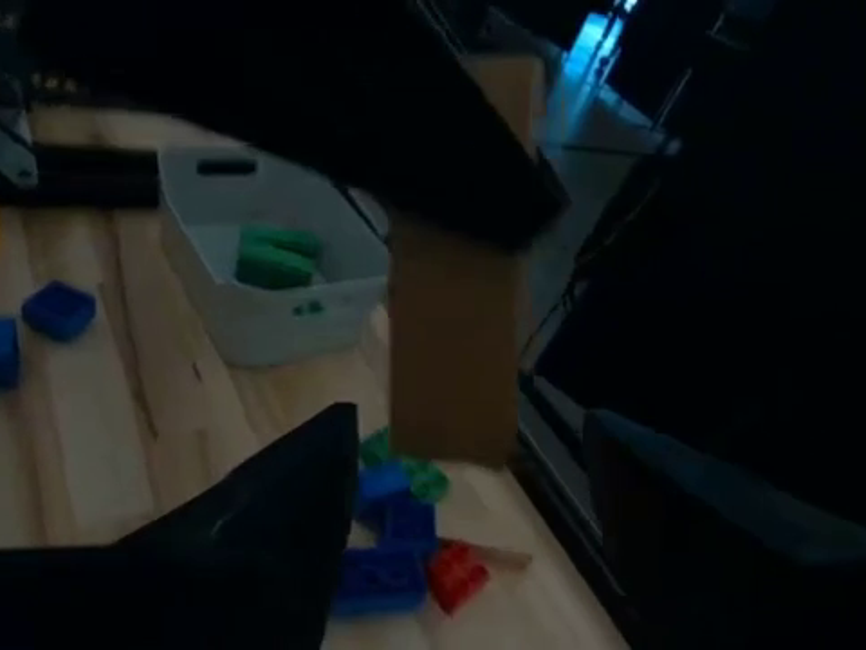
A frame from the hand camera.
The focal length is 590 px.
Sideways bump of the blue brick at (x=58, y=313) with the gripper: leading edge is left or right, camera view?
Left
If the blue brick at (x=58, y=313) were moved to the opposite side of the gripper, would it then be to the left of the gripper from the camera's view?
No
Is the claim 'the pale plastic bin at (x=266, y=334) is not on the left side of the photo' correct?
No
